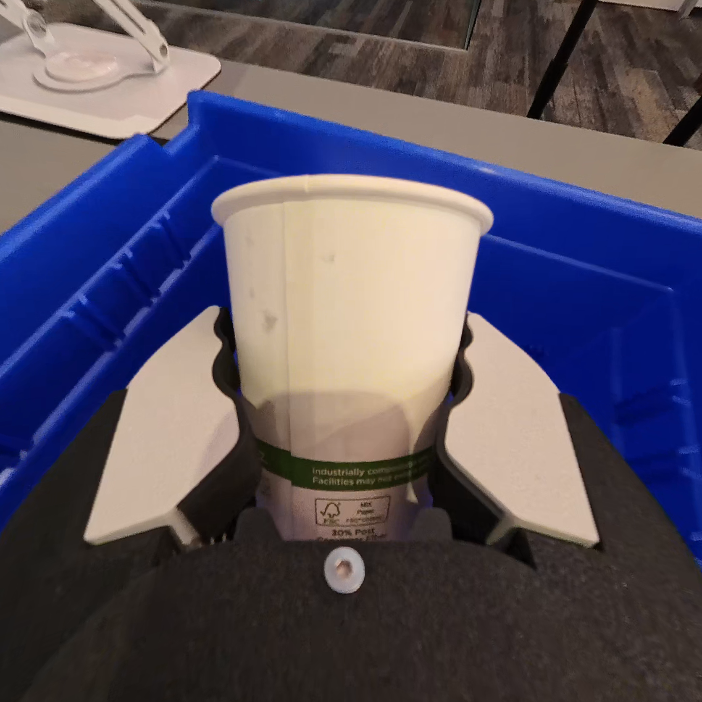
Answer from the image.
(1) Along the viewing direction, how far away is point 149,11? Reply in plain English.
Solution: Looks like 210.6 cm.
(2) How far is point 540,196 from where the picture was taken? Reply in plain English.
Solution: Depth: 12.0 cm.
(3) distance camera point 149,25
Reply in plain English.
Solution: Roughly 28.9 cm from the viewpoint.
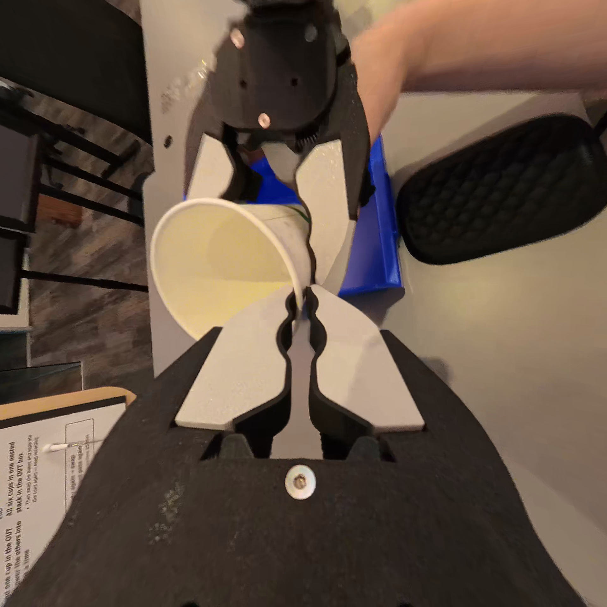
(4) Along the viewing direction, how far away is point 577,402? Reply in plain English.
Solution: Looks like 24.5 cm.
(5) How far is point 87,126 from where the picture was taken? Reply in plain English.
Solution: Depth: 254.5 cm.
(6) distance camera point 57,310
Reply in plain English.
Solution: Roughly 261.7 cm from the viewpoint.
